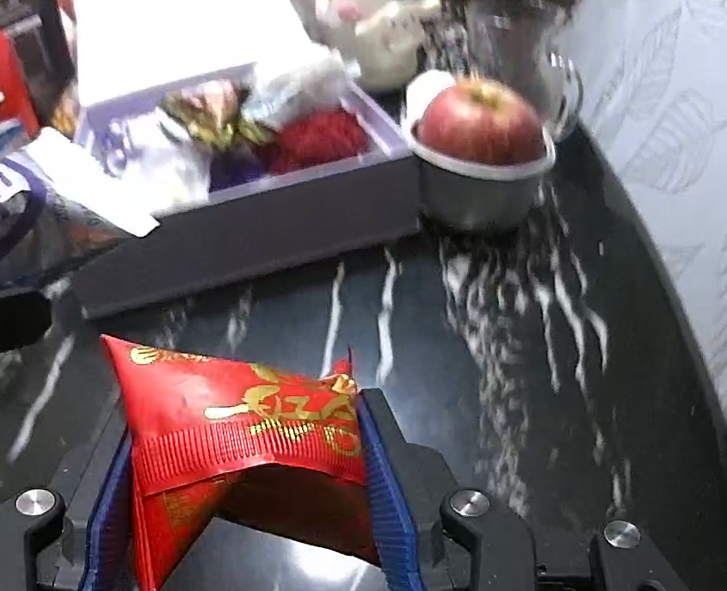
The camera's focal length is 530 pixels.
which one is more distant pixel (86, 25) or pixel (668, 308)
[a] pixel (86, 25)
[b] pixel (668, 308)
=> [a] pixel (86, 25)
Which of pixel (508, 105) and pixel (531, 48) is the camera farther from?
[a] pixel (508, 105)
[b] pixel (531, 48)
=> [b] pixel (531, 48)
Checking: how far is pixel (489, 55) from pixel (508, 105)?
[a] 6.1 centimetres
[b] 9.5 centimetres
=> [b] 9.5 centimetres
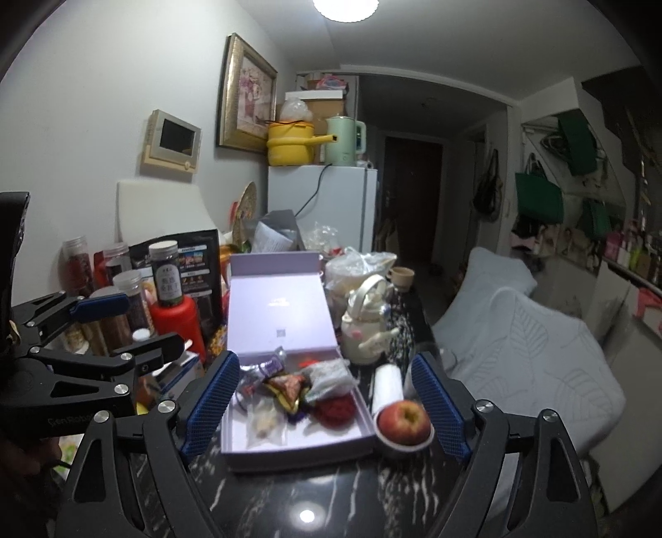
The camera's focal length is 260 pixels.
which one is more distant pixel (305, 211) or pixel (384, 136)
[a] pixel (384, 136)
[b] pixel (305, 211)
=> [a] pixel (384, 136)
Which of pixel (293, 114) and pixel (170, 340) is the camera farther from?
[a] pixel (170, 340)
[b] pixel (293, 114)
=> [b] pixel (293, 114)
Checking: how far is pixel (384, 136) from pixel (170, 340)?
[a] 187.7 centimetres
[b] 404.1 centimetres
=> [b] 404.1 centimetres
